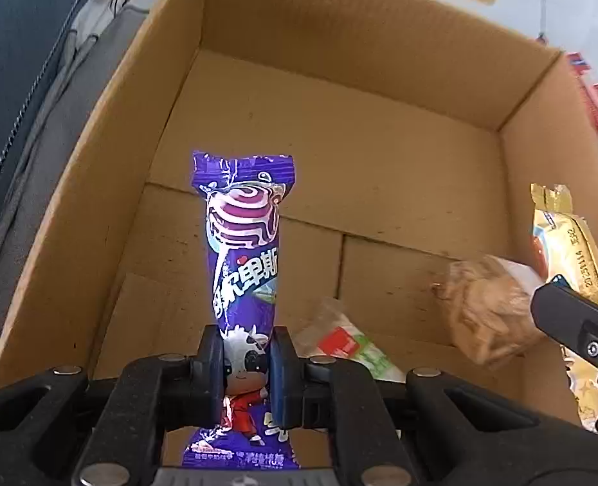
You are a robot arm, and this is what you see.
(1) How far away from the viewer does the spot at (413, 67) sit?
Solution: 33.8cm
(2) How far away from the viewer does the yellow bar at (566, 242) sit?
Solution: 15.9cm
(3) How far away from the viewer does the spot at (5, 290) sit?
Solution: 26.7cm
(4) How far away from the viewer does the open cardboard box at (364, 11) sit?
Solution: 30.2cm
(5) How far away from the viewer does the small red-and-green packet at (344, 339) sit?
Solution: 24.7cm
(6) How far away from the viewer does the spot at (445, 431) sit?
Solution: 7.5cm
